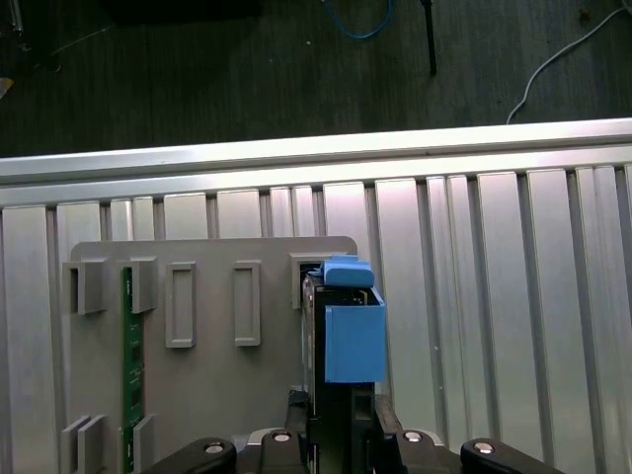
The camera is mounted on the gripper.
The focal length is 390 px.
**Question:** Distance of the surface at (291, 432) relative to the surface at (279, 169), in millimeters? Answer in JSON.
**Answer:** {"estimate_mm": 218}

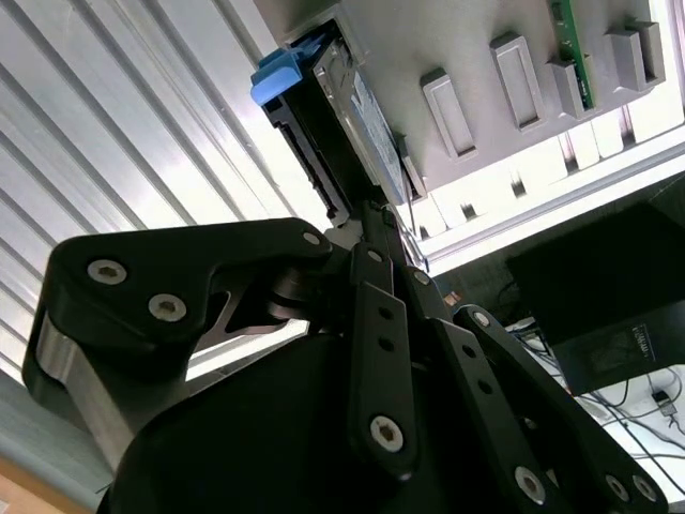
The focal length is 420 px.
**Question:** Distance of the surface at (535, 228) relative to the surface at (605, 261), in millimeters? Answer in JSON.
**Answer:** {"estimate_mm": 929}

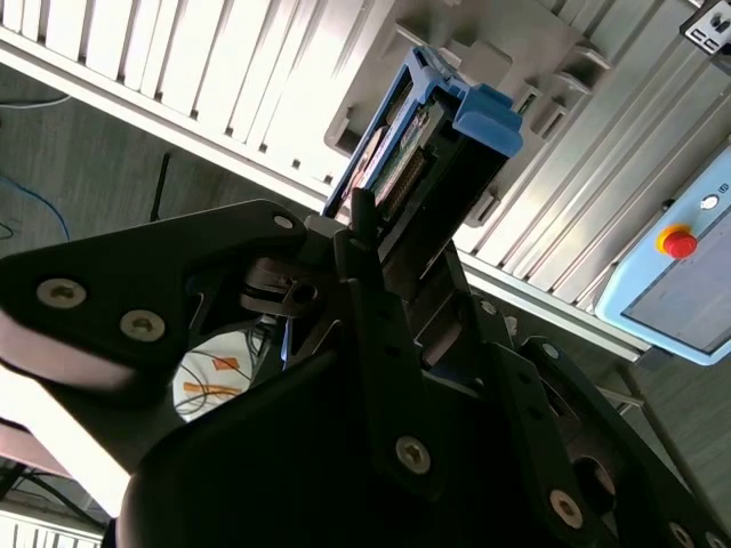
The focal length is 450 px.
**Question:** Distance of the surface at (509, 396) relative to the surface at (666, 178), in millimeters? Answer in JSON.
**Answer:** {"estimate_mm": 529}

